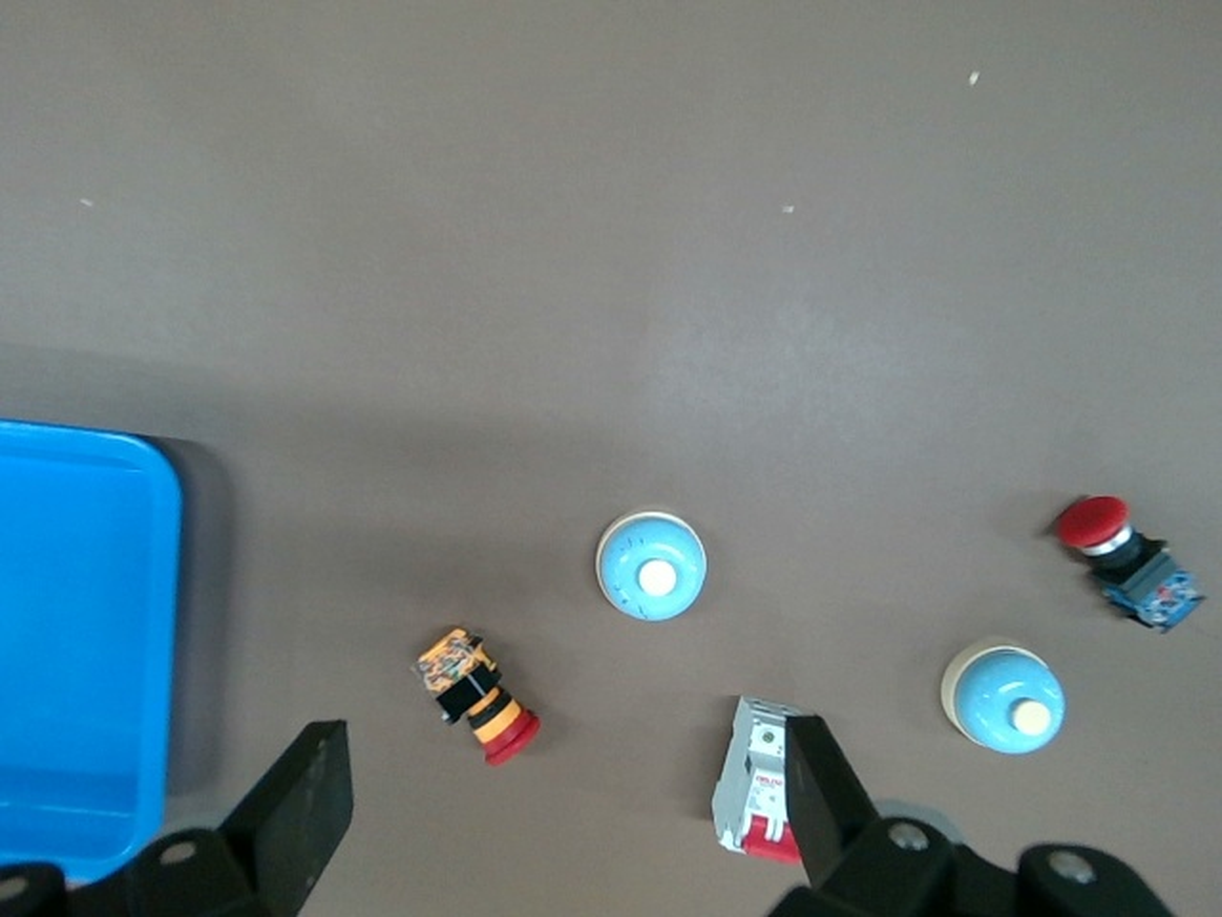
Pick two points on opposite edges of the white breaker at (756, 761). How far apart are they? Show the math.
Physical span ≈ 8.1 cm
Edges: (755, 854), (757, 699)
Apparent span = √((757 − 755)² + (854 − 699)²) = 155 px
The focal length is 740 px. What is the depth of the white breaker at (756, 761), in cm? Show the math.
Distance from the camera = focal length × physical span / apparent span = 740 × 8.1 / 155 = 38.7 cm
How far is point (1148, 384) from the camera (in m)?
0.433
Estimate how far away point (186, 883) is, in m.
0.096
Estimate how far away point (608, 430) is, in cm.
43.5
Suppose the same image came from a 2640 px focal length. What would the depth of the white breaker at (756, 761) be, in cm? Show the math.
Distance from the camera = focal length × physical span / apparent span = 2640 × 8.1 / 155 = 138.0 cm
